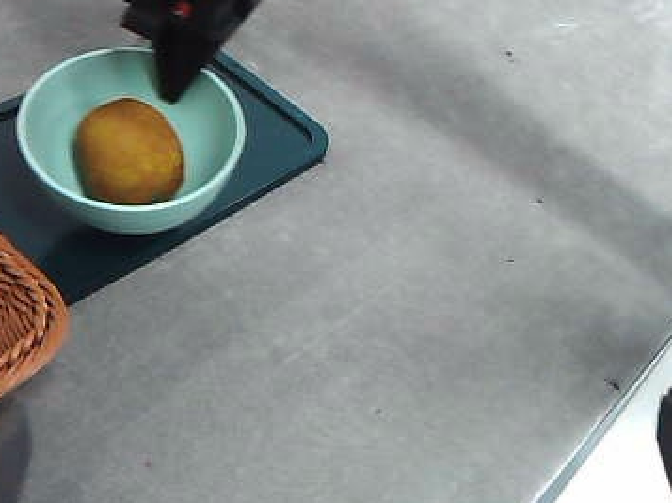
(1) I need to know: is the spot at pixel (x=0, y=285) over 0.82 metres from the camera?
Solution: no
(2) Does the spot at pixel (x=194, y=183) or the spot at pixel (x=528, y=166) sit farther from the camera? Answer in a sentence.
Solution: Measured from the camera, the farther of the spot at pixel (x=194, y=183) and the spot at pixel (x=528, y=166) is the spot at pixel (x=528, y=166).
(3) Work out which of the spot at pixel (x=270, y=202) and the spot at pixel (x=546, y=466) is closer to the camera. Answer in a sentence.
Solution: Of the spot at pixel (x=270, y=202) and the spot at pixel (x=546, y=466), nearest the camera position is the spot at pixel (x=546, y=466).
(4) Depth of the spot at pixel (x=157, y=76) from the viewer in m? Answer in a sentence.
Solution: From where the picture was taken, the spot at pixel (x=157, y=76) is about 0.536 metres away.
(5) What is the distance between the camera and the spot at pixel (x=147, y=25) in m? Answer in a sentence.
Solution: Judging by eye, the spot at pixel (x=147, y=25) is 0.495 metres from the camera.
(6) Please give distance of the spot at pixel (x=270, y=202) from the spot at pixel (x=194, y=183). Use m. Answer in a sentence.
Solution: Measured point to point, the spot at pixel (x=270, y=202) and the spot at pixel (x=194, y=183) are 0.061 metres apart.
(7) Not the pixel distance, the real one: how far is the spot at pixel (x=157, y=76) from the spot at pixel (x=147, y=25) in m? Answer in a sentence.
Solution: The real-world distance between the spot at pixel (x=157, y=76) and the spot at pixel (x=147, y=25) is approximately 0.046 metres.
